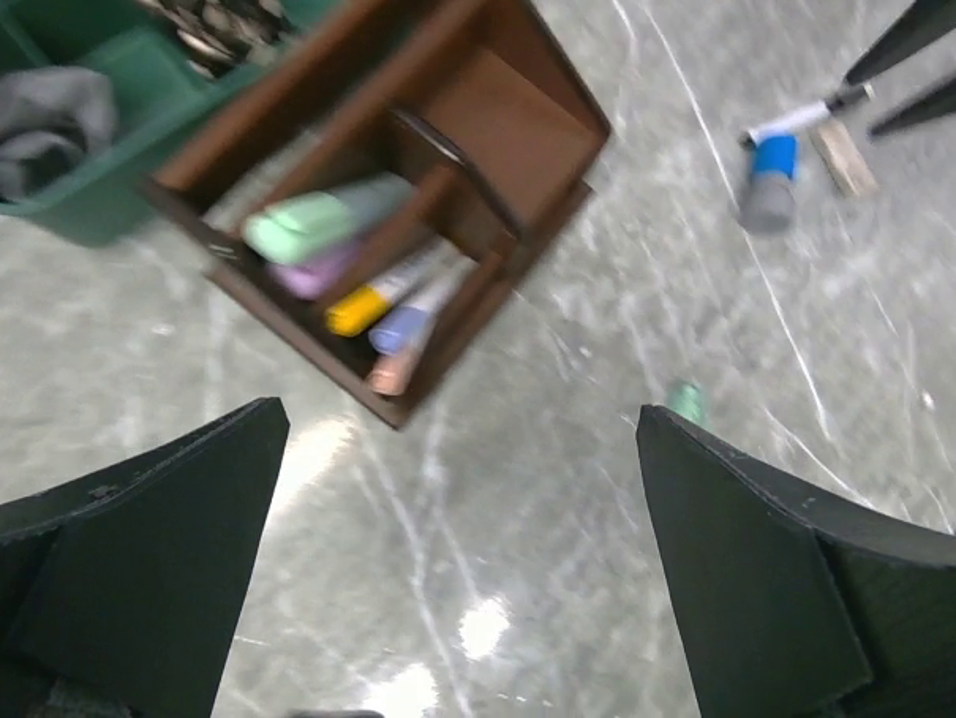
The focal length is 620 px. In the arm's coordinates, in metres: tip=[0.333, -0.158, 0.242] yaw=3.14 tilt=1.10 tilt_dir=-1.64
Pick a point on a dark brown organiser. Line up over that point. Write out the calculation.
Dark brown organiser: pixel (440, 76)
Where the gripper would land: (427, 453)
Error right in the image ~ -0.002 m
Error up in the image ~ 0.180 m
Image right, in the arm's axes = (cos(yaw), sin(yaw)) = (cos(3.14), sin(3.14)) = (-1.000, 0.002)
Image up, in the arm's axes = (-sin(yaw), cos(yaw)) = (-0.002, -1.000)
Move = error right * image right + error up * image up = -0.002 * (-1.000, 0.002) + 0.180 * (-0.002, -1.000) = (0.002, -0.180) m
New position = tip + move = (0.333, -0.158) + (0.002, -0.180) = (0.335, -0.338) m
Distance to move = sqrt(0.002**2 + (-0.180)**2) = 0.180 m
Lined up before the move (within 0.02 m)? 0.180 >= 0.02, so no
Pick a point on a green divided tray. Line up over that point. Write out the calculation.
Green divided tray: pixel (52, 13)
Where the gripper would land: (427, 453)
Error right in the image ~ -0.217 m
Error up in the image ~ 0.237 m
Image right, in the arm's axes = (cos(yaw), sin(yaw)) = (cos(3.14), sin(3.14)) = (-1.000, 0.002)
Image up, in the arm's axes = (-sin(yaw), cos(yaw)) = (-0.002, -1.000)
Move = error right * image right + error up * image up = -0.217 * (-1.000, 0.002) + 0.237 * (-0.002, -1.000) = (0.217, -0.237) m
New position = tip + move = (0.333, -0.158) + (0.217, -0.237) = (0.550, -0.395) m
Distance to move = sqrt(0.217**2 + (-0.237)**2) = 0.321 m
Lined up before the move (within 0.02 m)? 0.321 >= 0.02, so no
